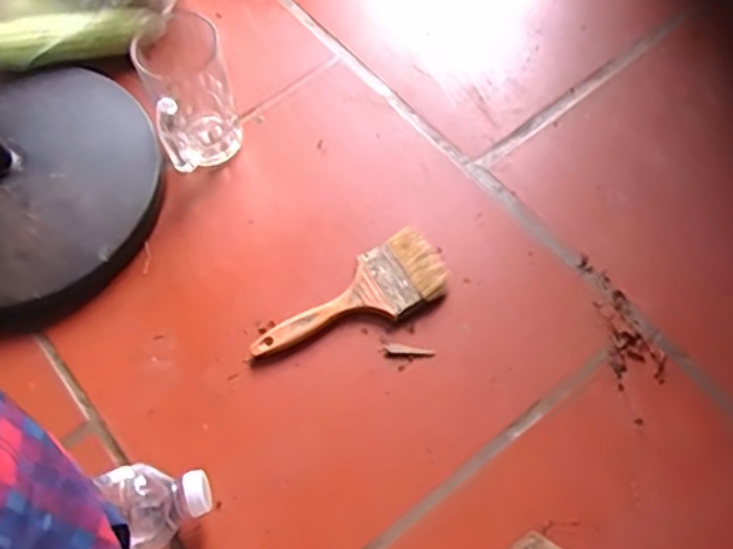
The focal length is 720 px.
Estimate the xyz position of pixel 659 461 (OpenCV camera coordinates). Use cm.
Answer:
(22.6, 14.5, 56.0)

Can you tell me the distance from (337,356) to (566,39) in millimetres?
418

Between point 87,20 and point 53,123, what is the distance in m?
0.116

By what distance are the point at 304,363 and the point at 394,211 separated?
0.548ft

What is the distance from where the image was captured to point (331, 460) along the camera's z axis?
57.5 centimetres

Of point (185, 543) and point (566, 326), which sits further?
point (566, 326)

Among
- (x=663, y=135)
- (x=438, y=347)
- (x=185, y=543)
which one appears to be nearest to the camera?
(x=185, y=543)

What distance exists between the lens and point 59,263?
2.115 feet

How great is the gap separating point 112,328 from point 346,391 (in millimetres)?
214

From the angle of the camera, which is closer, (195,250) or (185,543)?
(185,543)

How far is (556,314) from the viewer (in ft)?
2.030

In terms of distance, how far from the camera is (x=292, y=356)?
612 mm

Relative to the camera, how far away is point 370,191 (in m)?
0.686

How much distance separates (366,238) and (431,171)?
10.0cm

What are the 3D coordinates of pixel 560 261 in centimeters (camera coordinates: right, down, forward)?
(17.2, -1.1, 64.9)

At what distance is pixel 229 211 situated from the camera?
668 millimetres

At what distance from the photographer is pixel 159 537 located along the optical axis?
516 millimetres

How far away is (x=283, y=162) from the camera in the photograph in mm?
710

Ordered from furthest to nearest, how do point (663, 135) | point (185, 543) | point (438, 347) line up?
point (663, 135) > point (438, 347) > point (185, 543)

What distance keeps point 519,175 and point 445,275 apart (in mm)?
138

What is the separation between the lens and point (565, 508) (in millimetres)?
544

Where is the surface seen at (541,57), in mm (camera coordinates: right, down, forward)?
(180, -224, 760)

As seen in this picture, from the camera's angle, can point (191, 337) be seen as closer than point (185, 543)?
No
